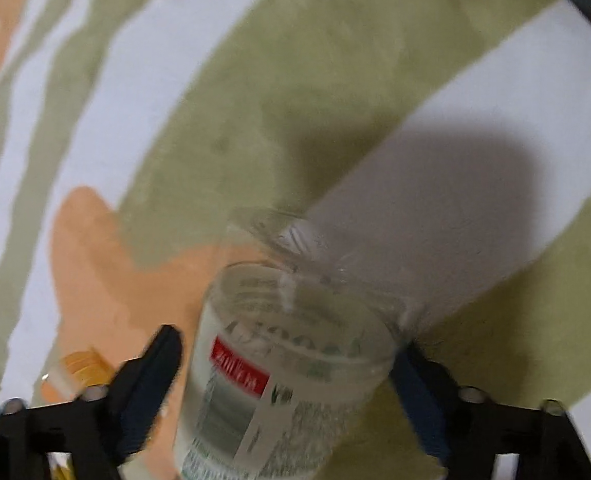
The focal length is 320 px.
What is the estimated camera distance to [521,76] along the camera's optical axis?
0.238 ft

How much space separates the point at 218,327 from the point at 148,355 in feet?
0.09

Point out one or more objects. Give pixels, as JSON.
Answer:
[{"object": "clear plastic cup", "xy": [279, 386]}]

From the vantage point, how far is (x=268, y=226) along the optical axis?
0.11 meters

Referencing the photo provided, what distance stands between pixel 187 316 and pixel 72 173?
10.5 cm

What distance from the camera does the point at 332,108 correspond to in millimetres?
91

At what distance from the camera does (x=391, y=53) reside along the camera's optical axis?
0.281 feet

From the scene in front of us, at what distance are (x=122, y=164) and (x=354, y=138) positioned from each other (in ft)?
0.33

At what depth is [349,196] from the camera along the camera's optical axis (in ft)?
0.32

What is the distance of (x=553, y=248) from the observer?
0.08 m

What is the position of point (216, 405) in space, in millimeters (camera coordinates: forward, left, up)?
(81, 23, -48)

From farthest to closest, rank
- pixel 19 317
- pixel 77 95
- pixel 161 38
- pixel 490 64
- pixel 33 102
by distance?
pixel 19 317 > pixel 33 102 > pixel 77 95 > pixel 161 38 > pixel 490 64

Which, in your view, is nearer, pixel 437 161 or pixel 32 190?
pixel 437 161

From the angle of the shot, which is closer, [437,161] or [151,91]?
[437,161]

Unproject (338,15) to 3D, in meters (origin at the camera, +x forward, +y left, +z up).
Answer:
(0.087, -0.015, 0.077)

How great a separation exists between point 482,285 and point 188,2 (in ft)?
0.51

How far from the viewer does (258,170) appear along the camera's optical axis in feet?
0.34

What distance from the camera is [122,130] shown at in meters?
0.12
